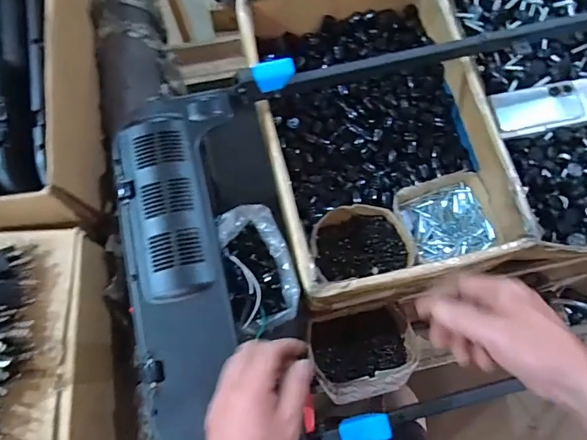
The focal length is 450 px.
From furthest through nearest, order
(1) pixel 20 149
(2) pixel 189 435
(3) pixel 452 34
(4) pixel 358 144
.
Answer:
(4) pixel 358 144 > (3) pixel 452 34 > (1) pixel 20 149 > (2) pixel 189 435

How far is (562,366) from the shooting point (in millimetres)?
350

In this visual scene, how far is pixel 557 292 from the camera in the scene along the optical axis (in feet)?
2.68

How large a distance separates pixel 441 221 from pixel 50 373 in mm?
625

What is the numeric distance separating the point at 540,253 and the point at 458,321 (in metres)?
0.36

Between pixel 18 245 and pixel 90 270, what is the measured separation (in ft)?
0.29

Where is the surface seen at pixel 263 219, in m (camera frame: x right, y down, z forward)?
(-0.042, 0.001, 0.663)

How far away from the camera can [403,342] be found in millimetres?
738

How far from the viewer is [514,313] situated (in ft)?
1.24

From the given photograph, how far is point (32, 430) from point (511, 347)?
0.52 meters

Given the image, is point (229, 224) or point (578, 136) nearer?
point (229, 224)

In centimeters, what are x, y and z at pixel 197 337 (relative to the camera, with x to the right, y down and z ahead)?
(-11.5, 14.5, 54.5)

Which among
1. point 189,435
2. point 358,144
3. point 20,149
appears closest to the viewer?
point 189,435

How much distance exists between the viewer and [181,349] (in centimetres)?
53.9

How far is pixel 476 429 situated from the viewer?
4.352ft

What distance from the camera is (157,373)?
528 millimetres

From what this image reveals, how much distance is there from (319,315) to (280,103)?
1.297ft

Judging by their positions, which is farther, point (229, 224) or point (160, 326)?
point (229, 224)

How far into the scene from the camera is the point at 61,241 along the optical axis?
0.58 metres

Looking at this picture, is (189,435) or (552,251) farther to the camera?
(552,251)

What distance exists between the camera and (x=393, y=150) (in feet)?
2.69

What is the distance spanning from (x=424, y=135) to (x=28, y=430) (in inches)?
28.69

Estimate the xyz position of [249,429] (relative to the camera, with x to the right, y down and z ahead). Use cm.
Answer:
(-3.8, 18.5, 38.9)
